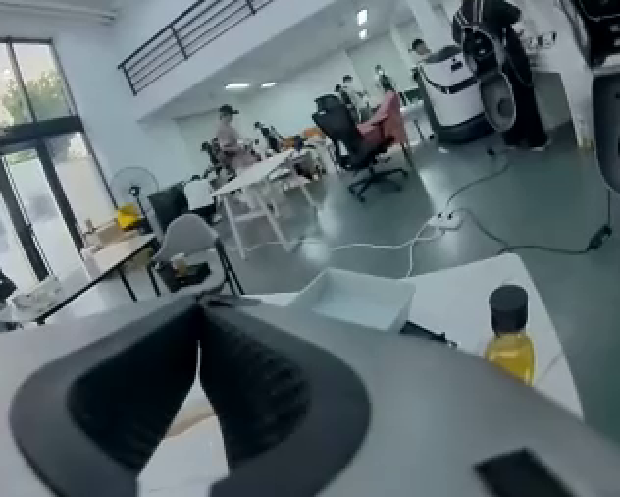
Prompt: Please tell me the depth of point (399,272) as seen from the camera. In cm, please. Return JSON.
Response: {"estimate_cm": 202.8}

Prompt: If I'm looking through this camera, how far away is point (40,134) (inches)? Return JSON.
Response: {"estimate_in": 121.0}

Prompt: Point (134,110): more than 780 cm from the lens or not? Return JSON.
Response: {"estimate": false}

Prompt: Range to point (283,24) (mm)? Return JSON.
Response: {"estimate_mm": 3572}

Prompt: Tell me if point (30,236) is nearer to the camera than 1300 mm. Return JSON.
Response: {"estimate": false}

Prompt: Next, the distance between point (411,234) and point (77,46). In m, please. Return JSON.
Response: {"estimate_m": 5.992}

